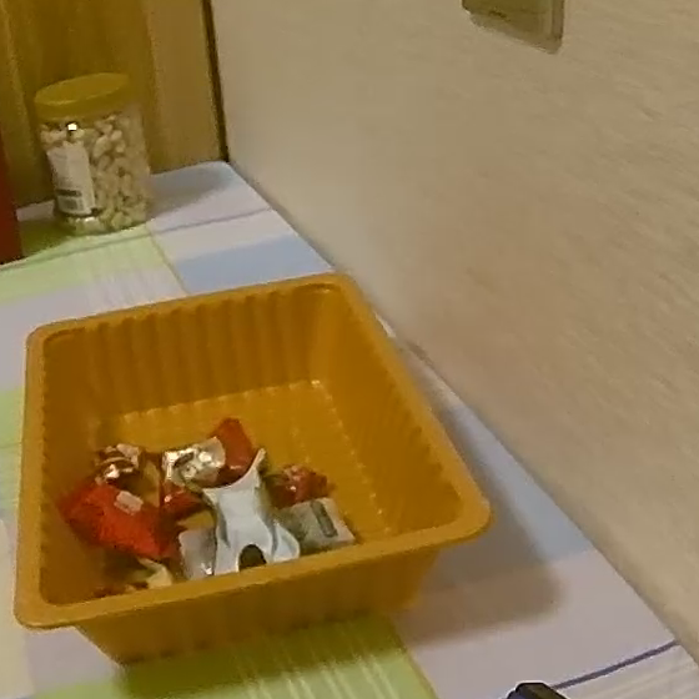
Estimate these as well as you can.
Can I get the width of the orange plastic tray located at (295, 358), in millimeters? It measures about 212 mm.
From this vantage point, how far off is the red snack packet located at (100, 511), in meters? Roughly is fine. The depth is 0.48 m.
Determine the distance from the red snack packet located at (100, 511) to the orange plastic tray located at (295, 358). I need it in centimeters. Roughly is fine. Close to 19 cm.
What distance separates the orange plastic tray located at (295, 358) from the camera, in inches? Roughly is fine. 24 in, roughly.
